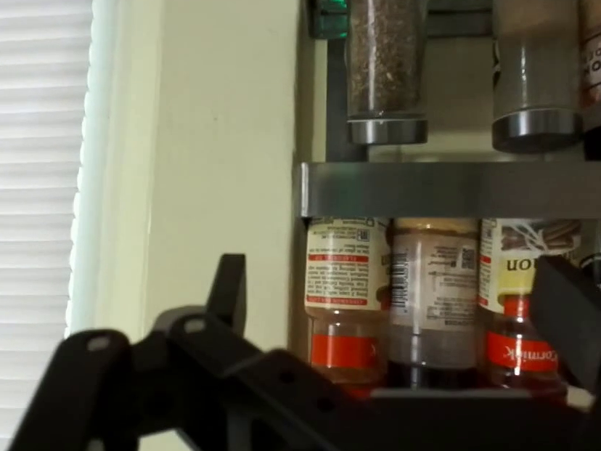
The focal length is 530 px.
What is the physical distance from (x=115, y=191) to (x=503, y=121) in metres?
0.277

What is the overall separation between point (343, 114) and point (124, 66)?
0.676ft

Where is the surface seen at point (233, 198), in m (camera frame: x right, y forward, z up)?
(-0.038, 0.298, 0.015)

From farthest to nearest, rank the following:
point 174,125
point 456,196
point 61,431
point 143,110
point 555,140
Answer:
point 143,110, point 174,125, point 555,140, point 456,196, point 61,431

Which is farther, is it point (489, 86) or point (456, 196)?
point (489, 86)

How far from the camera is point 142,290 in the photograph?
0.977 ft

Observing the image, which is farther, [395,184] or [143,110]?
[143,110]

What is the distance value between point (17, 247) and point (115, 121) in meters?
0.128

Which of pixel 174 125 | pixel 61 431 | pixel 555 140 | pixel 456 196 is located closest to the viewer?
pixel 61 431

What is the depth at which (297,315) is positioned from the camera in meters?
0.291

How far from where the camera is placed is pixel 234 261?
147 millimetres

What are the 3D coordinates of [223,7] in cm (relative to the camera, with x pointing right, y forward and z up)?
(-4.7, 32.3, 13.4)

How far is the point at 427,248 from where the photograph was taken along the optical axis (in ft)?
0.868

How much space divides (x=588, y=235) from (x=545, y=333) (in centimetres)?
12.0

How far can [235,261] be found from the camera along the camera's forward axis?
0.483 feet

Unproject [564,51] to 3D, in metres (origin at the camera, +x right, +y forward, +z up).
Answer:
(0.138, 0.283, 0.091)

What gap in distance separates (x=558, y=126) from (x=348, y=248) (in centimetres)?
12.5

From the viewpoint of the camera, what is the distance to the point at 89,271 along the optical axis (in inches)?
16.06

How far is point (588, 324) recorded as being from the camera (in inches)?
5.21

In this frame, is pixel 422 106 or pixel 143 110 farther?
pixel 143 110

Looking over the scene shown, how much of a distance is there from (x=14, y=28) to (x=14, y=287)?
226 mm

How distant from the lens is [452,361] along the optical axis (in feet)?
0.848

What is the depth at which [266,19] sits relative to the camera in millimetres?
319
